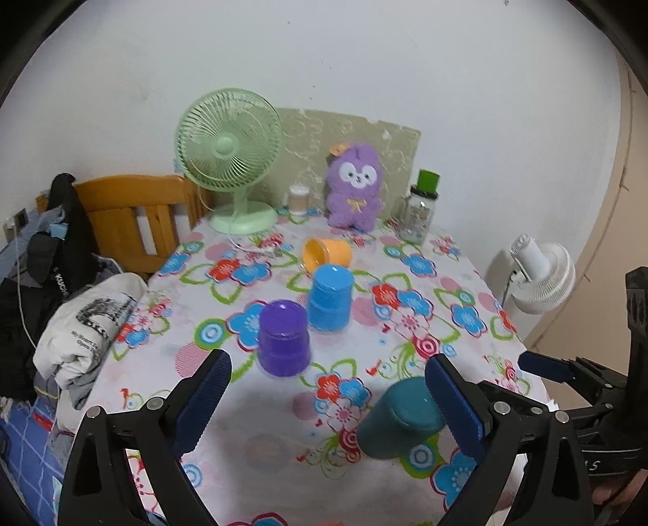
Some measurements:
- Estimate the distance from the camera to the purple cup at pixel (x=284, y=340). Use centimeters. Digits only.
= 25.1
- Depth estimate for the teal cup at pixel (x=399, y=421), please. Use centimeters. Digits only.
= 15.8
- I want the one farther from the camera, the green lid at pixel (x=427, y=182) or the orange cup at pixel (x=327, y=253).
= green lid
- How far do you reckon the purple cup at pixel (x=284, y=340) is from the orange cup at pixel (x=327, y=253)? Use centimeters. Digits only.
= 20.0
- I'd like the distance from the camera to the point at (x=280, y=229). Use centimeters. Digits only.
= 58.7
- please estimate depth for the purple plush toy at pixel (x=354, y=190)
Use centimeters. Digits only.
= 57.0
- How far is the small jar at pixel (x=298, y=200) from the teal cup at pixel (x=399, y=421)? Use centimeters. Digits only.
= 58.6
